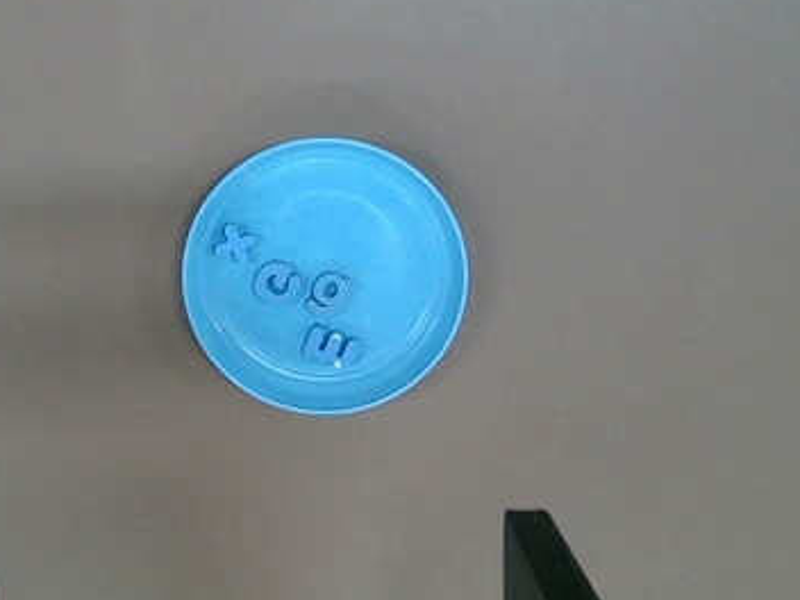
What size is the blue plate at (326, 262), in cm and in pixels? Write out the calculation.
Actual size ≈ 19.8 cm
Edges: (182, 277), (467, 277)
Apparent size = 467 - 182 = 285 px
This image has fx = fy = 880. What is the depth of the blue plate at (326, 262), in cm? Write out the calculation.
Depth = focal length * actual size / apparent size = 880 * 19.8 / 285 = 61.1 cm
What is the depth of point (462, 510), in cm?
66.3
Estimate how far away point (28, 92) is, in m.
0.616
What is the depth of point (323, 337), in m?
0.634
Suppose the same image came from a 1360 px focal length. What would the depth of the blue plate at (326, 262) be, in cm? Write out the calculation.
Depth = focal length * actual size / apparent size = 1360 * 19.8 / 285 = 94.5 cm
